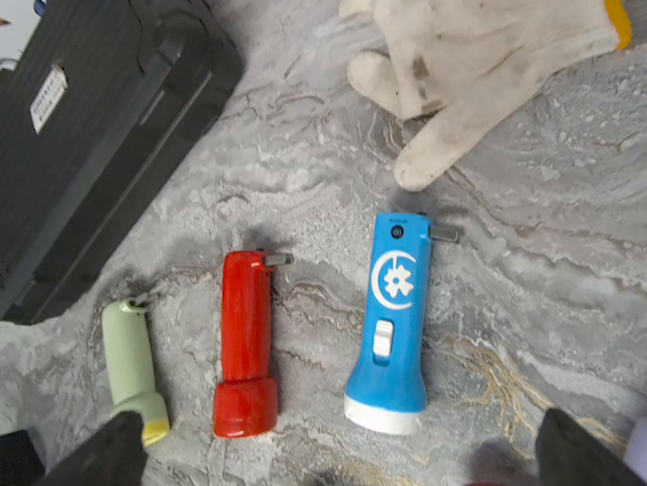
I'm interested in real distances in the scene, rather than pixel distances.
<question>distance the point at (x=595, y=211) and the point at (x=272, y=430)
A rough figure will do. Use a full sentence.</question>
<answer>The point at (x=595, y=211) and the point at (x=272, y=430) are 27 centimetres apart.</answer>
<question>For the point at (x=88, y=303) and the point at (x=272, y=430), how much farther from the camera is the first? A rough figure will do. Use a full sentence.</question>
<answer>Relative to the camera, the point at (x=88, y=303) is deeper than the point at (x=272, y=430) by 16 centimetres.</answer>
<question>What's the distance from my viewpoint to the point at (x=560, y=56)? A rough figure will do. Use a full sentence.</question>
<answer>The estimated depth of the point at (x=560, y=56) from the camera is 22 centimetres.</answer>
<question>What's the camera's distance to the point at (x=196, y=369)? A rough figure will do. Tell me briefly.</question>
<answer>The depth of the point at (x=196, y=369) is 38 centimetres.</answer>
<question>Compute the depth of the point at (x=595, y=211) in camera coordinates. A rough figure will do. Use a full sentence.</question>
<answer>From the lens, the point at (x=595, y=211) is about 22 centimetres away.</answer>
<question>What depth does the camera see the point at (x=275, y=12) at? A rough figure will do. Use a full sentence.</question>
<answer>From the lens, the point at (x=275, y=12) is about 36 centimetres away.</answer>
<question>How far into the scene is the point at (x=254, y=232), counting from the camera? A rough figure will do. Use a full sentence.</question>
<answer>The distance from the camera to the point at (x=254, y=232) is 35 centimetres.</answer>
